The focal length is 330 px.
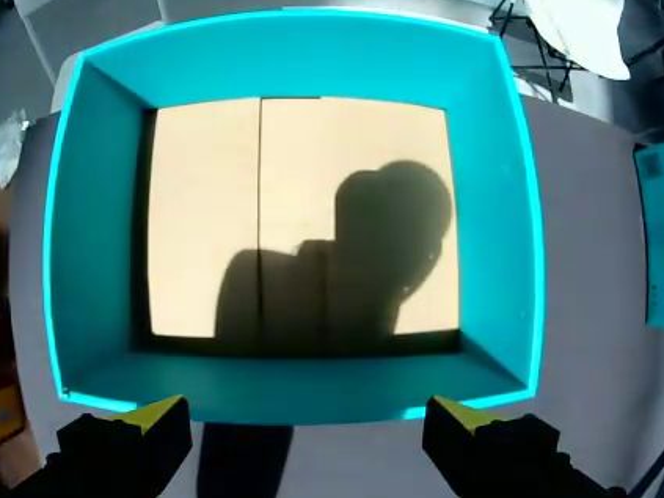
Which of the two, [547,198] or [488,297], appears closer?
[488,297]

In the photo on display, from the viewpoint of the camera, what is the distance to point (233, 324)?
1.050 ft

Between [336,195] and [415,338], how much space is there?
17.0 centimetres

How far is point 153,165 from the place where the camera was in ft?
1.067

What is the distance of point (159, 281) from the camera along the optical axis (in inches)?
12.51

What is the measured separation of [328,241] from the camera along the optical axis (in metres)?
0.335

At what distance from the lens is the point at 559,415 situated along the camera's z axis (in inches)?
13.70

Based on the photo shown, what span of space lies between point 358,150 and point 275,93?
4.31 inches

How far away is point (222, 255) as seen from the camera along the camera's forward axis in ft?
1.065

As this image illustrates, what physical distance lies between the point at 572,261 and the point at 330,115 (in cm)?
36.1

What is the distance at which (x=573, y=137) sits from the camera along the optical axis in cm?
38.1

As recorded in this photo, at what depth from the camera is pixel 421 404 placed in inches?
8.01

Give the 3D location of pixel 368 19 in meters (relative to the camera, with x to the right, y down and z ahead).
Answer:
(0.031, -0.180, 0.214)

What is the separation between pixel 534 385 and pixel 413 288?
0.164 meters

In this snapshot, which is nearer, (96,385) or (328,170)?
(96,385)

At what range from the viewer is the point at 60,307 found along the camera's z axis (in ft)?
0.628

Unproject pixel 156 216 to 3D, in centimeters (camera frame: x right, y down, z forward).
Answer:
(-18.8, -3.9, 32.2)

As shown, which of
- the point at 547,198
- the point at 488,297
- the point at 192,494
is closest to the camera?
the point at 488,297

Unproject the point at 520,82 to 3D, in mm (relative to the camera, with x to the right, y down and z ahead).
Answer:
(906, -809, 1261)

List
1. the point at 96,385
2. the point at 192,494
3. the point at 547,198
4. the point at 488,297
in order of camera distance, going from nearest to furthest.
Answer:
the point at 96,385, the point at 488,297, the point at 192,494, the point at 547,198

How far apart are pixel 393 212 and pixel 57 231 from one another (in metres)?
0.314

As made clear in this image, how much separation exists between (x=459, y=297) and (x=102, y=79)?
16.98 inches

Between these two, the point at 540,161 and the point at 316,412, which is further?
the point at 540,161
